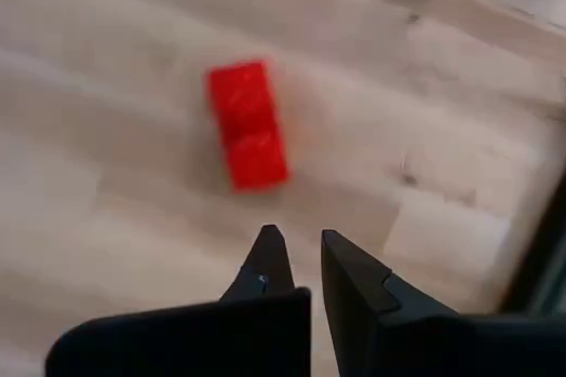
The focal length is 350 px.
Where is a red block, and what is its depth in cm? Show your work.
Location: (239, 81)
Opposite edges: (234, 66), (263, 186)
Size in pixels = √((263 − 234)² + (186 − 66)²) = 123 px
Actual size ≈ 5.8 cm
Depth = focal length × actual size ÷ size in pixels = 350 × 5.8 ÷ 123 = 16.5 cm
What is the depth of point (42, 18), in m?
0.181
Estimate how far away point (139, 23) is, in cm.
18.4
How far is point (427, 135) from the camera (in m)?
0.203
